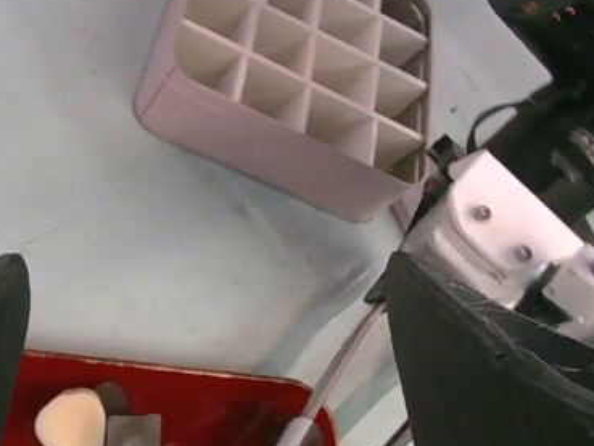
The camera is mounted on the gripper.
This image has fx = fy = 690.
- If you measured from the camera, would pixel (2, 351) or the gridded box at (287, 102) be closer?
- Pixel (2, 351).
- distance pixel (2, 351) and the gridded box at (287, 102)
- Around 13.2 inches.
- closer one? pixel (350, 42) / pixel (41, 342)
- Pixel (41, 342).
- How far is pixel (350, 42) located from pixel (298, 390)?
- Around 10.0 inches.
